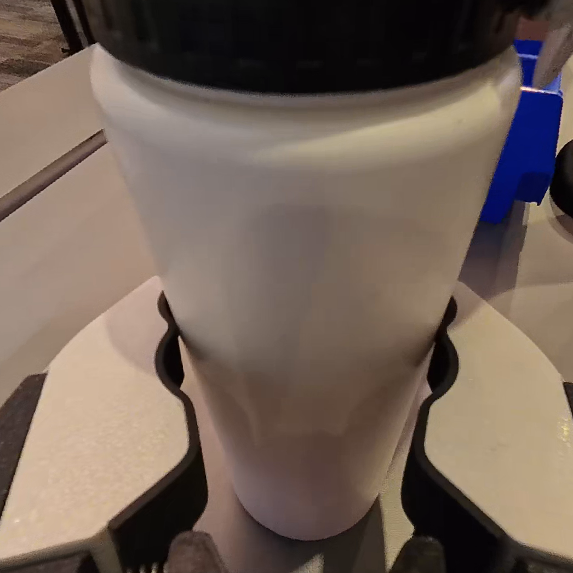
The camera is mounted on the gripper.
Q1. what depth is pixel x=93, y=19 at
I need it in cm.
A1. 6.0

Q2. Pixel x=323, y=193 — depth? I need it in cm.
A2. 5.8

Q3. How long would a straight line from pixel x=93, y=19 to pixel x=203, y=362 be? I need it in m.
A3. 0.066

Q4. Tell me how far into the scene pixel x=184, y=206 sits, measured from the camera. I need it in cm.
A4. 6.6

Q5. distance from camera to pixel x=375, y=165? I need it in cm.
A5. 5.6

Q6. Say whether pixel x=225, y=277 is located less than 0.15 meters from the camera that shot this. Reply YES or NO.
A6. YES

